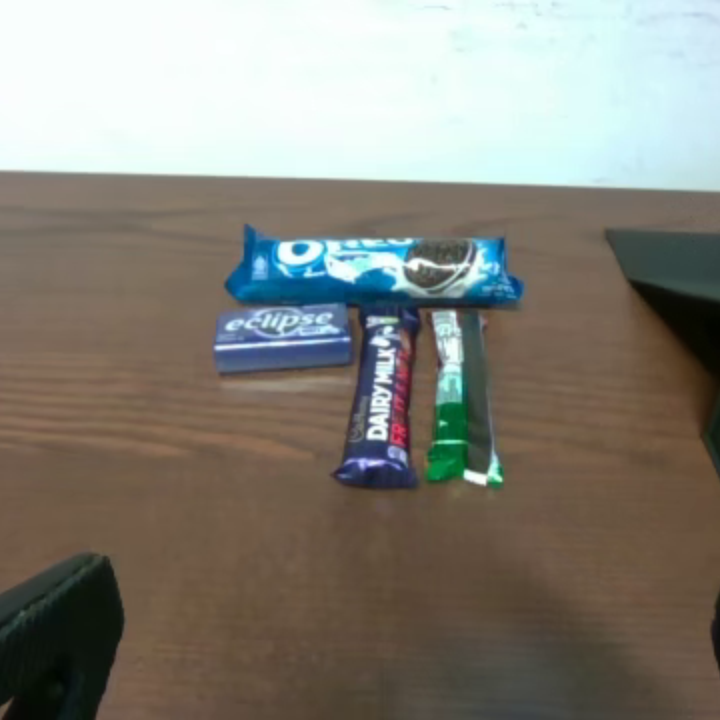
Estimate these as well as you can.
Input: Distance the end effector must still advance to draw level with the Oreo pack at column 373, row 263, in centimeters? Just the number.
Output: 32.6
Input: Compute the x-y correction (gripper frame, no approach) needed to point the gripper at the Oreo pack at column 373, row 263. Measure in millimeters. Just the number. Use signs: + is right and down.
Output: -26, 53
